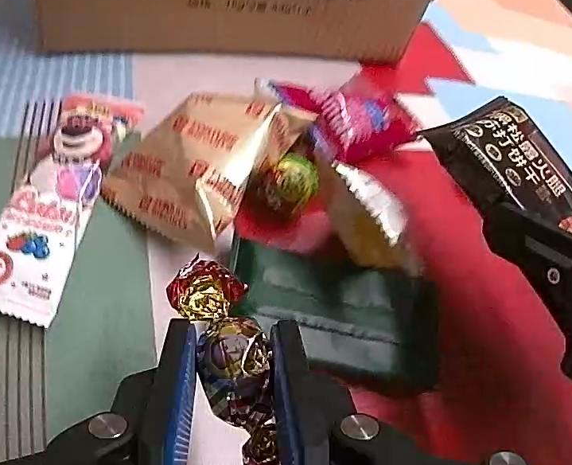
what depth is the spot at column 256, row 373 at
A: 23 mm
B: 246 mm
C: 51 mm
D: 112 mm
D
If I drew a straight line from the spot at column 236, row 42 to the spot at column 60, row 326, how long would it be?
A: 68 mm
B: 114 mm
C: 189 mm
C
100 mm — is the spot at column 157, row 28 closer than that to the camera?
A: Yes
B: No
B
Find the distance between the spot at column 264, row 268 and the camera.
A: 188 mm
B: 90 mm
A
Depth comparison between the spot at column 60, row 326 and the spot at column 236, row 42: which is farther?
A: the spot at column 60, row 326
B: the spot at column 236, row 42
B
